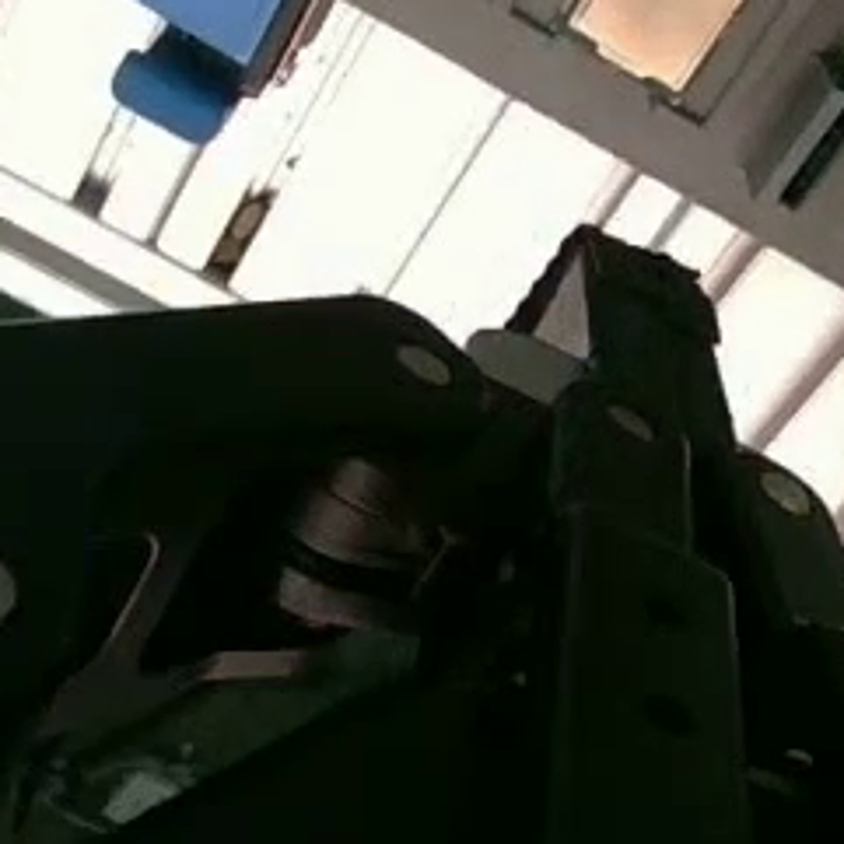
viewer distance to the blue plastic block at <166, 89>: 0.196 m
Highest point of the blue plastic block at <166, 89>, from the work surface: 0.163 m
